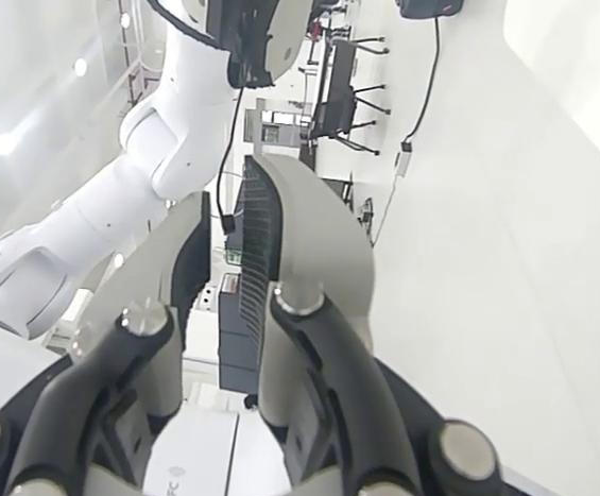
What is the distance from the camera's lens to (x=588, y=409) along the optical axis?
160.1cm

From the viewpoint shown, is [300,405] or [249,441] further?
[249,441]

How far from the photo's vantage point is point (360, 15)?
483.8 centimetres

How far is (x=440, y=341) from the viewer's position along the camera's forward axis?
281.0 centimetres

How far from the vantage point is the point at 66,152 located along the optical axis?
19.556ft

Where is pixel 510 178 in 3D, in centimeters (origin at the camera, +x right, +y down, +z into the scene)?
(86.3, -31.4, 215.8)

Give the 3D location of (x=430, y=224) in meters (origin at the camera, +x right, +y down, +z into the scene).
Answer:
(0.778, -0.175, 3.132)

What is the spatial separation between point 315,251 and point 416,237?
3.368 m

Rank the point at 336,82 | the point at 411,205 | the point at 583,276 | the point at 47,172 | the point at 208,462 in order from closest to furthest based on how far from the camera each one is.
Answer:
the point at 208,462
the point at 583,276
the point at 411,205
the point at 336,82
the point at 47,172

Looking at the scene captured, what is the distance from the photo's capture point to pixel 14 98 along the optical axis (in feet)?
15.949

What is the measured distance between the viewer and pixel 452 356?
263.0 cm

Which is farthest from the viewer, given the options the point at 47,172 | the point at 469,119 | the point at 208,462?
the point at 47,172

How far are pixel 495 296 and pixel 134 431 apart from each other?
7.593 feet

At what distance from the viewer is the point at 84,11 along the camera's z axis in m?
5.686

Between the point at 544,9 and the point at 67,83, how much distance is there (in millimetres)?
6474

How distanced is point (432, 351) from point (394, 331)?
81.3 centimetres

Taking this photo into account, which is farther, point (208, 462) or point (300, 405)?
point (208, 462)

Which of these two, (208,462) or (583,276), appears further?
(583,276)

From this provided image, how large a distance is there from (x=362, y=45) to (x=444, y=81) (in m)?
1.879

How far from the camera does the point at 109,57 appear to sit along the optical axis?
6465 mm

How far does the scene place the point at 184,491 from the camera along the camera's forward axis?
372mm

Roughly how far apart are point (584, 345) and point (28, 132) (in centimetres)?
574.0

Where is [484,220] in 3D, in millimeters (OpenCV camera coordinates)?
(834, -154, 2389)
